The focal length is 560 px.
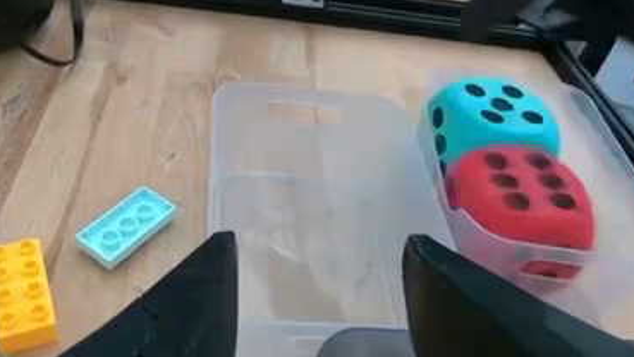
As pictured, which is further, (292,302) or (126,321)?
(292,302)

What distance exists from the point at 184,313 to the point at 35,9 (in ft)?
1.656

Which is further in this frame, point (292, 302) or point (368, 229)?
point (368, 229)

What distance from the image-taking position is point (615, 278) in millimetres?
441

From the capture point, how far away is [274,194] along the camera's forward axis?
429mm

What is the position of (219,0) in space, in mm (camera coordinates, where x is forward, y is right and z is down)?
(612, -112, -201)

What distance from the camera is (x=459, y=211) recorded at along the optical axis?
13.79 inches

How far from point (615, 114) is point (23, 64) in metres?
0.594

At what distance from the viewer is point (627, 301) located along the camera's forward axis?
42.9 centimetres

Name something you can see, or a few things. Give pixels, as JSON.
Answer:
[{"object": "clear tub", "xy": [612, 253]}]

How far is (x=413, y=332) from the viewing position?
99mm

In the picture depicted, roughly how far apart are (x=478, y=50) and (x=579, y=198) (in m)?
0.349

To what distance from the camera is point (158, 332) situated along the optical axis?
65 millimetres

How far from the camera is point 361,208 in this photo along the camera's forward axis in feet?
1.440

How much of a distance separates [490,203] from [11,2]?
416mm

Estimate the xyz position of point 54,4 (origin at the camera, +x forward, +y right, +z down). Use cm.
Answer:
(56.2, -28.2, -18.7)

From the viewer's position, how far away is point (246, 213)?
410 millimetres
